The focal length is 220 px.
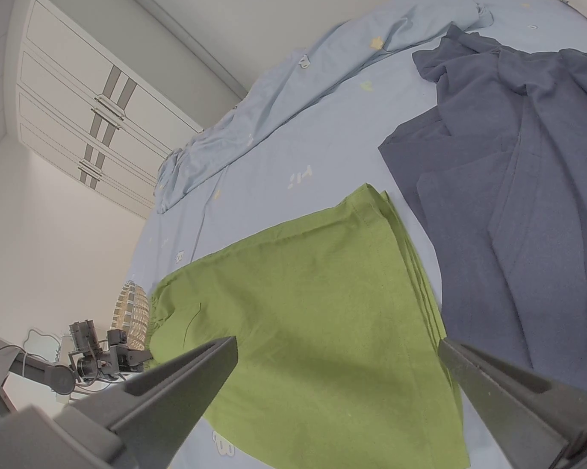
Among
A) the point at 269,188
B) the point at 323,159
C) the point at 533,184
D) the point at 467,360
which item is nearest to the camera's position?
the point at 467,360

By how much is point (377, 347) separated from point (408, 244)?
97 mm

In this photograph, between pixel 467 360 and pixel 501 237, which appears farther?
pixel 501 237

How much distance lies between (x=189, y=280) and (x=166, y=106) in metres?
1.169

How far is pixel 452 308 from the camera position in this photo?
13.7 centimetres

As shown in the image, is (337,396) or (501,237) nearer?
(501,237)

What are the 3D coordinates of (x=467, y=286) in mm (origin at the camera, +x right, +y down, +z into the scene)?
(130, 40, 133)

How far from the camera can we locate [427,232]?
0.179 m

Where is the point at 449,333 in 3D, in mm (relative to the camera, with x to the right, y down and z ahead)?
(113, 75, 130)

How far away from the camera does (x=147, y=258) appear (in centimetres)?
83.4

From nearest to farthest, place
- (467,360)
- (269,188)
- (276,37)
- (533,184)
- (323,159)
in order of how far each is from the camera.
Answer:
(467,360) → (533,184) → (323,159) → (269,188) → (276,37)

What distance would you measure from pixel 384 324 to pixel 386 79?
417mm

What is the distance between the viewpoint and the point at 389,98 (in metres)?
0.309

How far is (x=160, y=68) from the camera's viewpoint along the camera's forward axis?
1006mm

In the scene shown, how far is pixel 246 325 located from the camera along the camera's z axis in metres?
0.263

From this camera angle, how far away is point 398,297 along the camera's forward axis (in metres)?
0.170

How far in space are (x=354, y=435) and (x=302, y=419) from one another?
5.2 cm

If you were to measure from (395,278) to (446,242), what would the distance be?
0.177 ft

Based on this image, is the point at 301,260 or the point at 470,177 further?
the point at 301,260

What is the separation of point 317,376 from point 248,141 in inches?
22.25

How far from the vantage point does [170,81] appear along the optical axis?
3.460ft

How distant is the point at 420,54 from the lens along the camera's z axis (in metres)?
0.287

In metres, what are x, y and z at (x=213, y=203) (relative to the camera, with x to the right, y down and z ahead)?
(-0.206, -0.077, 0.562)
